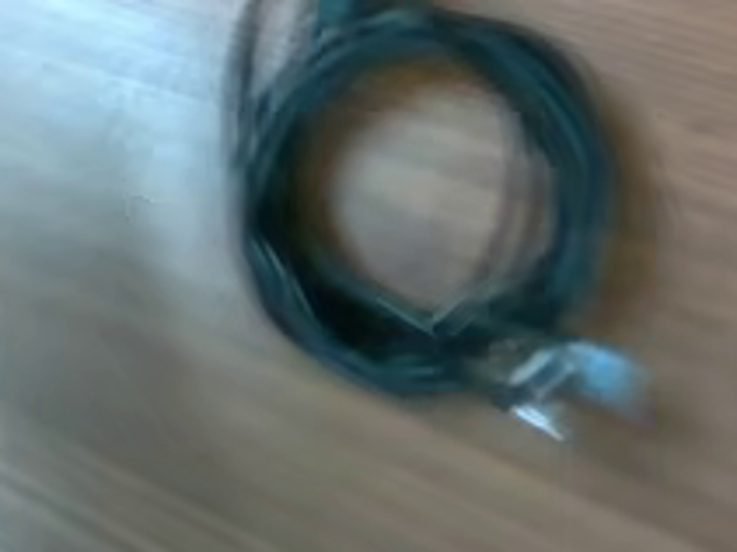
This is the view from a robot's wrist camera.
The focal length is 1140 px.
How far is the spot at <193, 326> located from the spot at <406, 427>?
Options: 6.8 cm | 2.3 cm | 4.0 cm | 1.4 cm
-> 6.8 cm
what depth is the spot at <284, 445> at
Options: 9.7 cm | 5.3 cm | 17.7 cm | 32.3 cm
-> 32.3 cm
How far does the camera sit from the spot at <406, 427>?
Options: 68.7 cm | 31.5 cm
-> 31.5 cm
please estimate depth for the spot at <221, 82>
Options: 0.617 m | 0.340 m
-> 0.340 m
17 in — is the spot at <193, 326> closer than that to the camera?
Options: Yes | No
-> Yes
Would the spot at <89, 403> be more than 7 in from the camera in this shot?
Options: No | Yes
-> Yes
